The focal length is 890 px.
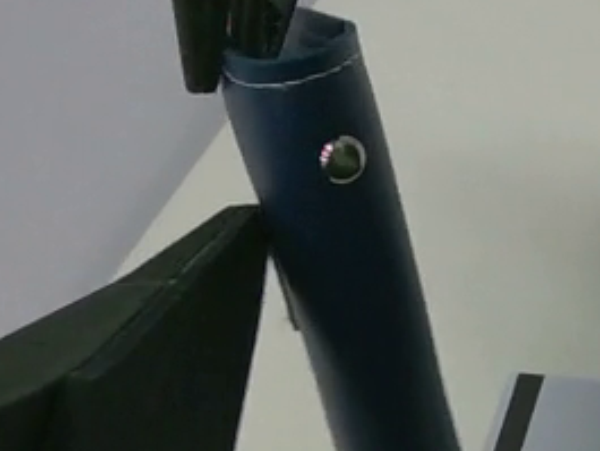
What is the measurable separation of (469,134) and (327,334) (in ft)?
1.065

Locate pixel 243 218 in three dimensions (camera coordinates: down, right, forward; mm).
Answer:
(-1, -9, 142)

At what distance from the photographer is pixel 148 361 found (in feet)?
0.325

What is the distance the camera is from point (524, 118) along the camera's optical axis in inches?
16.37

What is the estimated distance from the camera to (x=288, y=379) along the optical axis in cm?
45.2

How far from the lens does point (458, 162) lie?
43.8 cm

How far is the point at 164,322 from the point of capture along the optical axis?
104 millimetres

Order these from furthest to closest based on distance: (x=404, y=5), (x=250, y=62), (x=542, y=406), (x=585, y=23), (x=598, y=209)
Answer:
(x=404, y=5) → (x=585, y=23) → (x=598, y=209) → (x=542, y=406) → (x=250, y=62)

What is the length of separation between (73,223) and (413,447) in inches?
22.62

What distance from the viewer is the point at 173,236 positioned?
25.96 inches

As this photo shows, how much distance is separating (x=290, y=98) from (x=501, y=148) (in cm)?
31.1

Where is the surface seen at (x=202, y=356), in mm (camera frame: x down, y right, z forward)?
(17, -12, 119)

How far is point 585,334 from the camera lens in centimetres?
32.1

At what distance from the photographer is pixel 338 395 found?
0.141 m

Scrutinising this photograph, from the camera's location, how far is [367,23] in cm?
60.4

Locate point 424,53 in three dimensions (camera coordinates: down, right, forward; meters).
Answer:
(-0.104, 0.075, 0.523)

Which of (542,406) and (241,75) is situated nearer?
(241,75)

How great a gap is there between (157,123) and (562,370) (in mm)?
437

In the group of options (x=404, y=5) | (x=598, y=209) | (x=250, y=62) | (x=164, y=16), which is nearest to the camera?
(x=250, y=62)

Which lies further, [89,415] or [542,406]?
[542,406]

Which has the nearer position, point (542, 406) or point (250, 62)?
point (250, 62)

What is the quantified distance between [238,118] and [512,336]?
0.247m

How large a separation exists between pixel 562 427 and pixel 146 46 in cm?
45.9
